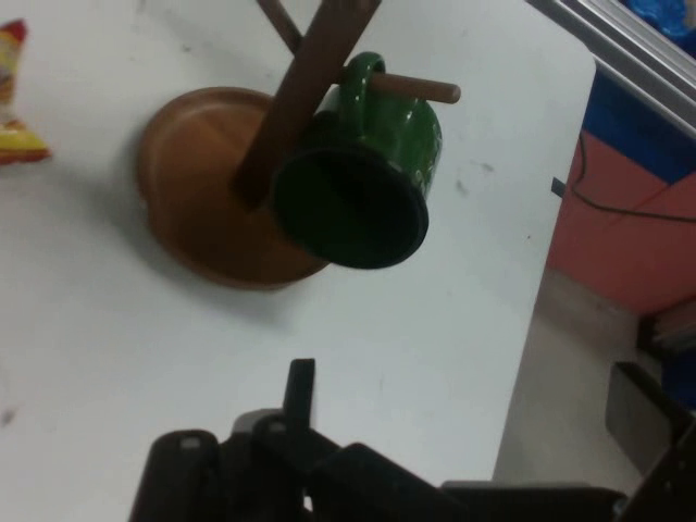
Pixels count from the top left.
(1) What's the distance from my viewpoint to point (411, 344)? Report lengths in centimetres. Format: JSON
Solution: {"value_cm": 44.9}
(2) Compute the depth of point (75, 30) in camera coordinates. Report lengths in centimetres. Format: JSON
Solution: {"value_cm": 44.4}
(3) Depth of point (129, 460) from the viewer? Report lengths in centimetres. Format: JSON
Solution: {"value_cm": 34.4}
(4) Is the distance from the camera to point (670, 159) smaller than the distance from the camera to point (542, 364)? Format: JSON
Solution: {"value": true}
